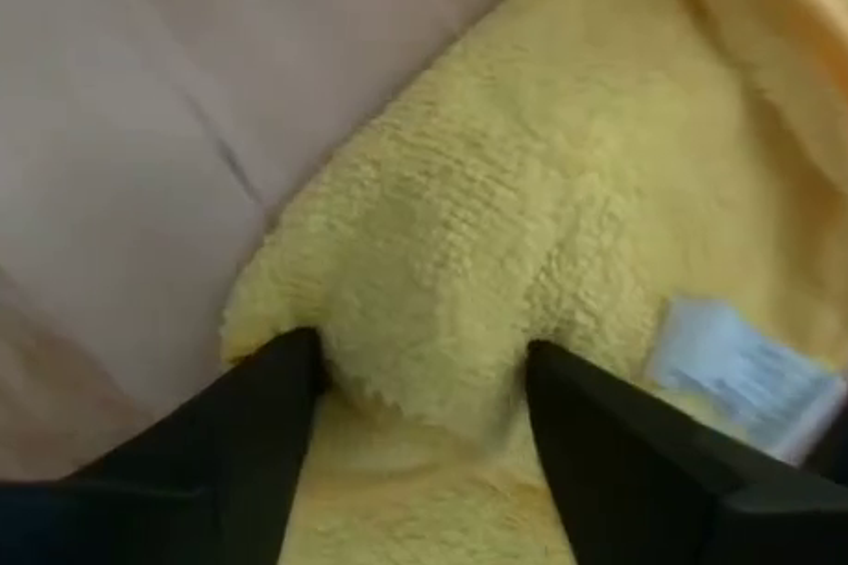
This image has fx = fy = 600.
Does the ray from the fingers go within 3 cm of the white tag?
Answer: no
